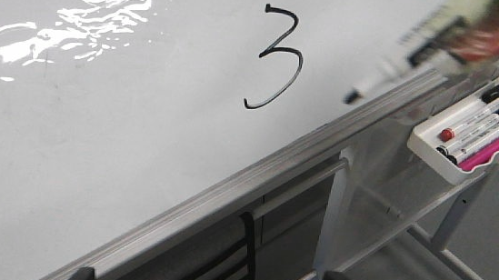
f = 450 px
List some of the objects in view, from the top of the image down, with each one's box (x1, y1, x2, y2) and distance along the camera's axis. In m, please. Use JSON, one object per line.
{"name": "white plastic tray", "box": [407, 79, 499, 185], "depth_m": 0.550}
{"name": "marker pen", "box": [440, 101, 499, 142], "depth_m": 0.568}
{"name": "marker pen", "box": [436, 114, 499, 155], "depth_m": 0.550}
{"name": "marker pen", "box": [447, 124, 499, 165], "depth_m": 0.557}
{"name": "marker pen", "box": [458, 139, 499, 171], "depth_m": 0.545}

